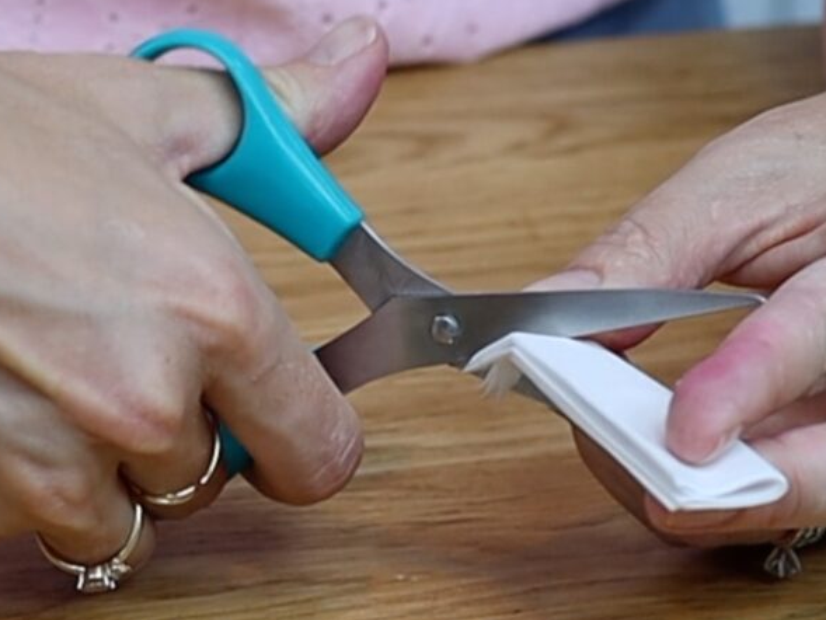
Operator: Let me check the distance from the metal scissor blade pair at (492,320) to the scissors at (373,267). A rough figure will do. Write numbers in words.
Robot: four centimetres
Operator: What's the scissors at (373,267)'s width? A rough figure will do. Write numbers in words.
Robot: six centimetres
Operator: Check whether the width of the silver ring at (101,568) is under 0.8 centimetres. Reply YES or NO.
Robot: NO
Operator: Roughly how long would you say the teal scissor handle at (265,174) is? A rough figure will do. Write numbers in words.
Robot: ten centimetres
Operator: Compute the depth of the silver ring at (101,568) in camera coordinates. A rough figure will do. Write numbers in words.
Robot: seventy centimetres
Operator: What's the as-the-crow-flies distance from the teal scissor handle at (265,174) to the silver ring at (101,568)? A rough figure will do. Write numbers in words.
Robot: ten centimetres
